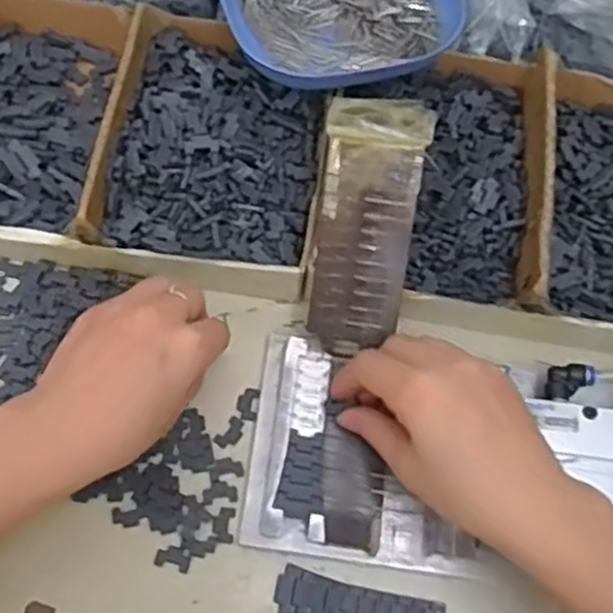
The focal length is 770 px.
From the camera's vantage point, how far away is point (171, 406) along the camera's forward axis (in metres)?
0.358

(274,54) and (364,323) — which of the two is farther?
(274,54)

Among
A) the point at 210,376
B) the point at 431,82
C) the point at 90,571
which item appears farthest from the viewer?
the point at 431,82

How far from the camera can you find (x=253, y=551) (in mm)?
402

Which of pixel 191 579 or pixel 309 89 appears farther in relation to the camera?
pixel 309 89

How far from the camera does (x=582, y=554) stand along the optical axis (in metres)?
0.319

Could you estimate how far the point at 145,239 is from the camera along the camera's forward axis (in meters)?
0.426

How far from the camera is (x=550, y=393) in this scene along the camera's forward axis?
42.1 cm

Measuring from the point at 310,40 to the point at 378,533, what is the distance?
0.294 m

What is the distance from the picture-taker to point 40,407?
33.8 cm

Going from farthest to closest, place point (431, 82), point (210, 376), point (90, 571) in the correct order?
point (431, 82)
point (210, 376)
point (90, 571)

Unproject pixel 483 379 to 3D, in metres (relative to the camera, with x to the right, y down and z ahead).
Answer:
(0.079, 0.033, 0.348)

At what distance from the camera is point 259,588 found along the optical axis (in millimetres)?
396

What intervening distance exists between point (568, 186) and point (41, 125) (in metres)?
0.324

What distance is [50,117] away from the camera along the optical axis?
47.4 cm

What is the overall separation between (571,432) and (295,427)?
143 millimetres

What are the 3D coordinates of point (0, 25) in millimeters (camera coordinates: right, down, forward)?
(-199, -183, 493)

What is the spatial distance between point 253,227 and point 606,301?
203mm

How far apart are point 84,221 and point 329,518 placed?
0.201 metres

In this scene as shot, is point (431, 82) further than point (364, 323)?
Yes

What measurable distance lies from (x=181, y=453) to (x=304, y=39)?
0.261m

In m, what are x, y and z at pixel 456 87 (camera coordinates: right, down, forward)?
(0.096, -0.140, 0.493)

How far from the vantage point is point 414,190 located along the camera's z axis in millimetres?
405
